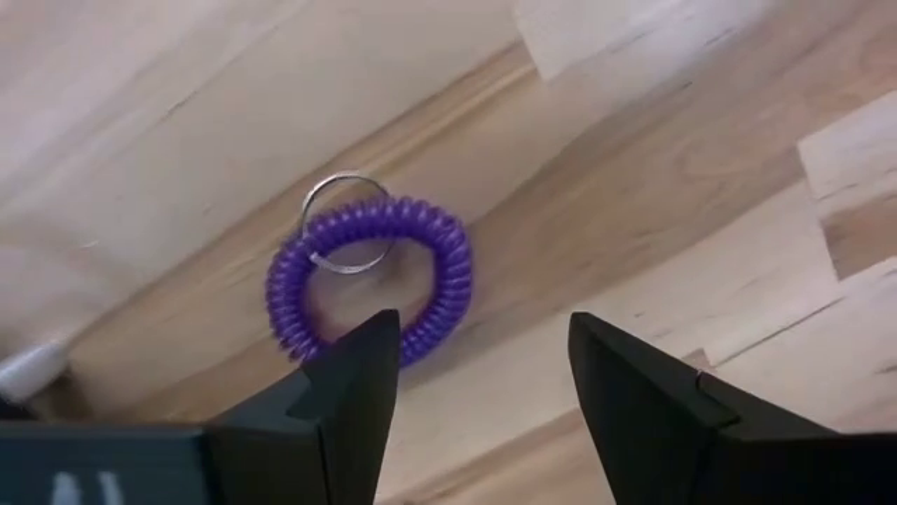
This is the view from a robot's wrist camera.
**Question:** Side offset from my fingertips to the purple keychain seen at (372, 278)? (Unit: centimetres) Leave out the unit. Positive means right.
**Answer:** -3.2

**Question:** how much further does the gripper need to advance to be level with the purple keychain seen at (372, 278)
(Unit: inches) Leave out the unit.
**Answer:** 0.7

